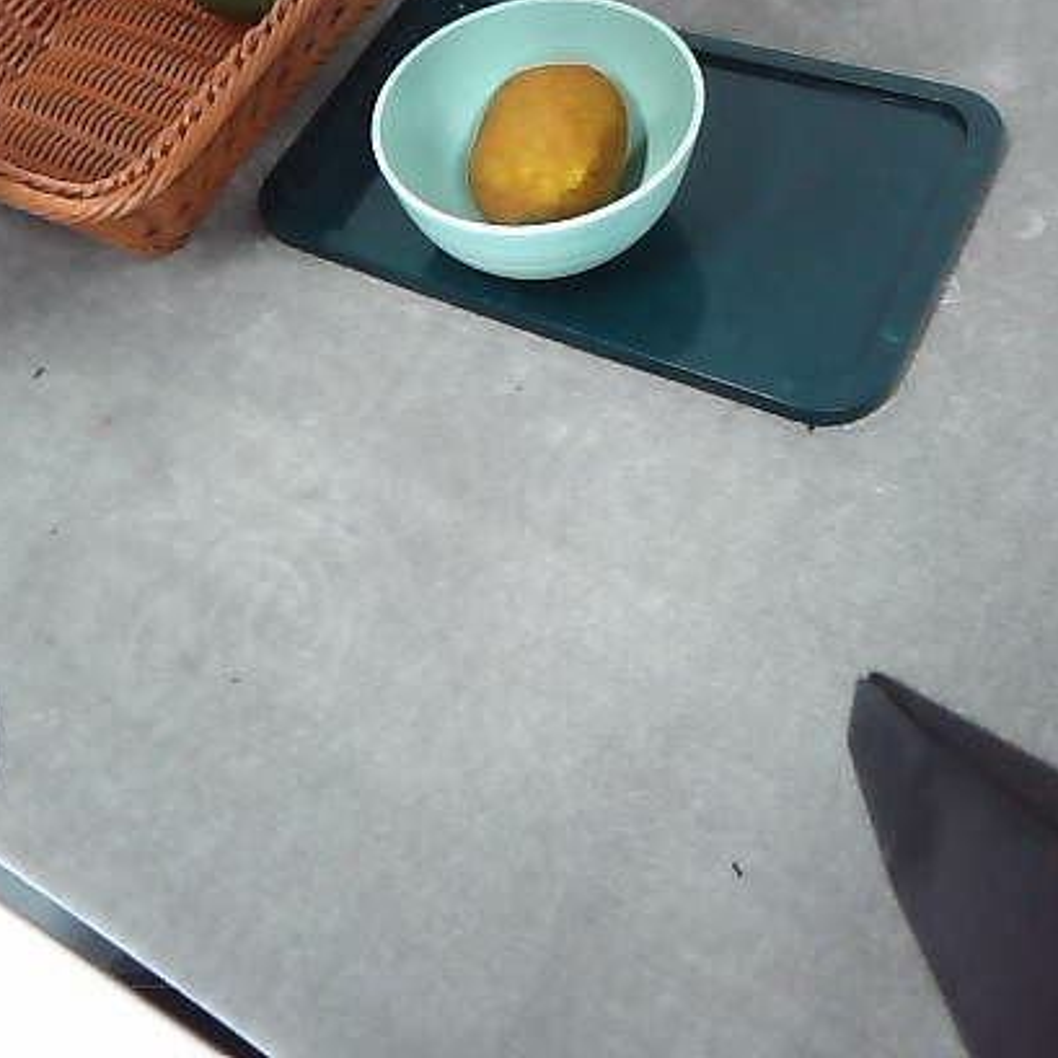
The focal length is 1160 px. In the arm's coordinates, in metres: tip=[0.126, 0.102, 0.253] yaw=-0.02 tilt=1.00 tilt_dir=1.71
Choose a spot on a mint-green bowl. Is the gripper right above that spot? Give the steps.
Mint-green bowl: pixel (428, 115)
Going straight down, the gripper lands at: (631, 1045)
Error right in the picture ≈ -0.040 m
Error up in the picture ≈ 0.313 m
Picture right, in the arm's axes = (cos(yaw), sin(yaw)) = (cos(-0.02), sin(-0.02)) = (1.000, -0.020)
Picture up, in the arm's axes = (-sin(yaw), cos(yaw)) = (0.020, 1.000)
Move = error right · picture right + error up · picture up = -0.040 · (1.000, -0.020) + 0.313 · (0.020, 1.000) = (-0.034, 0.314) m
Goal = tip + move = (0.126, 0.102) + (-0.034, 0.314) = (0.092, 0.416) m
Length of the move = √((-0.034)² + 0.314²) = 0.316 m
Lined up (within 0.02 m)? 0.316 ≥ 0.02, so no
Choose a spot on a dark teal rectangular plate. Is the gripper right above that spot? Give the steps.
Dark teal rectangular plate: pixel (782, 288)
Going straight down, the gripper lands at: (631, 1045)
Error right in the picture ≈ 0.080 m
Error up in the picture ≈ 0.244 m
Picture right, in the arm's axes = (cos(yaw), sin(yaw)) = (cos(-0.02), sin(-0.02)) = (1.000, -0.020)
Picture up, in the arm's axes = (-sin(yaw), cos(yaw)) = (0.020, 1.000)
Move = error right · picture right + error up · picture up = 0.080 · (1.000, -0.020) + 0.244 · (0.020, 1.000) = (0.085, 0.242) m
Goal = tip + move = (0.126, 0.102) + (0.085, 0.242) = (0.211, 0.344) m
Length of the move = √(0.085² + 0.242²) = 0.256 m
Lined up (within 0.02 m)? 0.256 ≥ 0.02, so no
